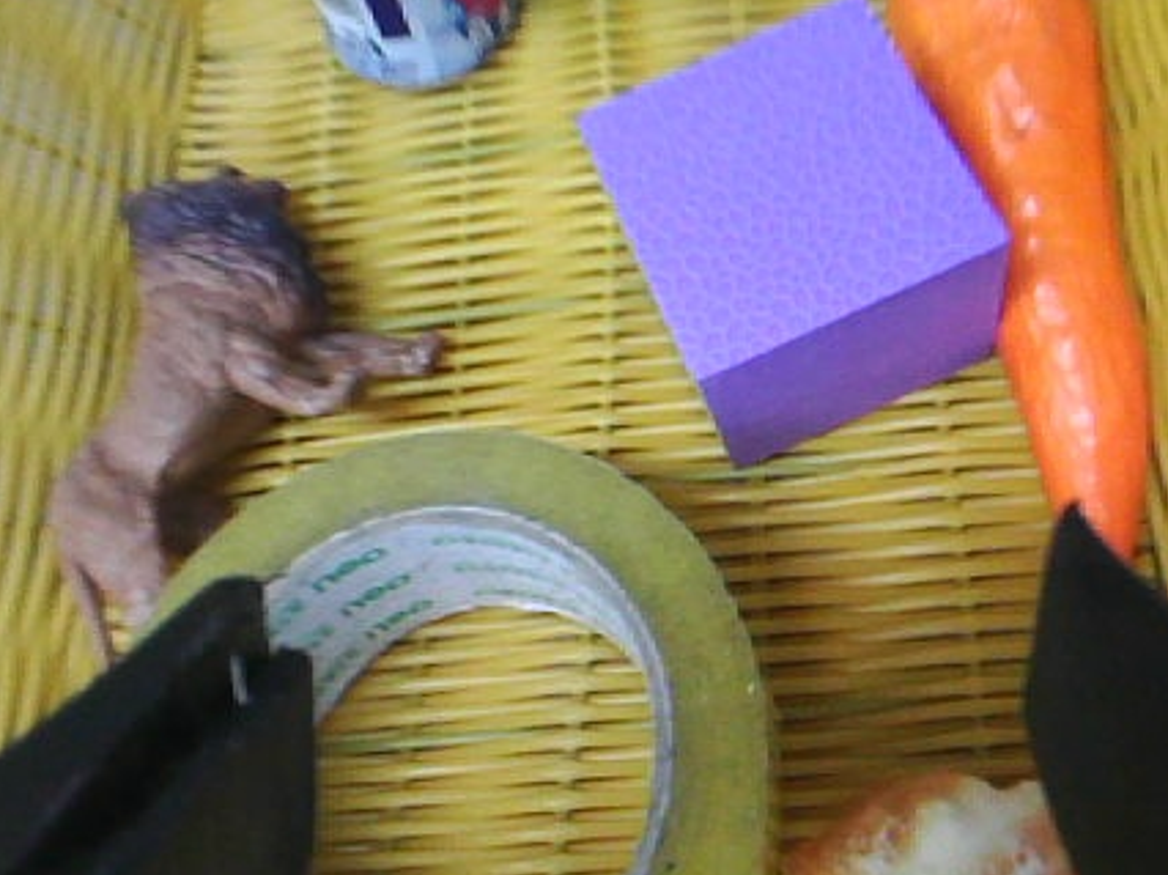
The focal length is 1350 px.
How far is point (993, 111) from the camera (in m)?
0.27
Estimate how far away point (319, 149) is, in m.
0.33
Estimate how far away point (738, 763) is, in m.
0.21
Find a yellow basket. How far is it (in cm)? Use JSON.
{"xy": [97, 26], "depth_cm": 32.0}
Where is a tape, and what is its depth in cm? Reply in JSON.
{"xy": [401, 533], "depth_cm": 23.6}
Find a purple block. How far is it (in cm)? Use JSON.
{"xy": [815, 231], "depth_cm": 23.4}
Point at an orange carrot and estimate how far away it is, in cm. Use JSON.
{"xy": [985, 9], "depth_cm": 27.2}
